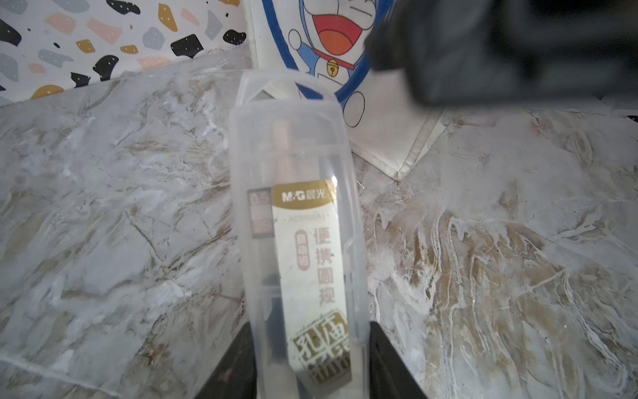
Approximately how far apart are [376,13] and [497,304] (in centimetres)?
29.4

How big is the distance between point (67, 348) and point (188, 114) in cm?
30.8

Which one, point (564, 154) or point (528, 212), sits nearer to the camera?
point (528, 212)

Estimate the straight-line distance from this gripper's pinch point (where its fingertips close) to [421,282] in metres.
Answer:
0.192

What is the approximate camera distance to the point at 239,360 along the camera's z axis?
0.063 metres

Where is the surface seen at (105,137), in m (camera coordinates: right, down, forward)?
(-0.314, -0.099, 0.336)

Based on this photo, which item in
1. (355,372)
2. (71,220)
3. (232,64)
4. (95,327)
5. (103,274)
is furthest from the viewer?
(232,64)

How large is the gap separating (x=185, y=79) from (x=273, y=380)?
484mm

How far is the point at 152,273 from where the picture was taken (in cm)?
24.6

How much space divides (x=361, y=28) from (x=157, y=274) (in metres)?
0.324

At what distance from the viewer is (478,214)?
0.952 ft

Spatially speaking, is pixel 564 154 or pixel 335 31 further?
pixel 564 154

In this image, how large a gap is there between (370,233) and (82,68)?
1.811 feet

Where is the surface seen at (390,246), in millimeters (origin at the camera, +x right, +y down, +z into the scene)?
(89, 43, 266)

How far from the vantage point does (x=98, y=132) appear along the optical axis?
341mm

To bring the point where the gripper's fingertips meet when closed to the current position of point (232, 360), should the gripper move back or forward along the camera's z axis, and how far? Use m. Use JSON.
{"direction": "back", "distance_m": 0.033}

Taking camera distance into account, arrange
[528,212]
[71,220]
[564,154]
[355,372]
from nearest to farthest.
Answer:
[355,372], [71,220], [528,212], [564,154]

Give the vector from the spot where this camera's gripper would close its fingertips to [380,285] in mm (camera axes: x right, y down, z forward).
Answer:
(71, 28, 149)

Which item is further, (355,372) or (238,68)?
(238,68)

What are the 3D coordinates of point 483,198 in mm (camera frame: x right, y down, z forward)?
(226, -12, 301)

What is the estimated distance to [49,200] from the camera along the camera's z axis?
0.284m

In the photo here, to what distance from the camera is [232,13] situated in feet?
1.475

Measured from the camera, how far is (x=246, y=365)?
0.204 feet

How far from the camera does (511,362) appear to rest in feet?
0.701

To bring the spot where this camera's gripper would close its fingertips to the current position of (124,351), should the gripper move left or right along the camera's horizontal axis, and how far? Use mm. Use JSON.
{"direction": "left", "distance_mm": 181}

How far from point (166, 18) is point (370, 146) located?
1.412 feet

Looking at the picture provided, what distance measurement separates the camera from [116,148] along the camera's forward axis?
32.7 cm
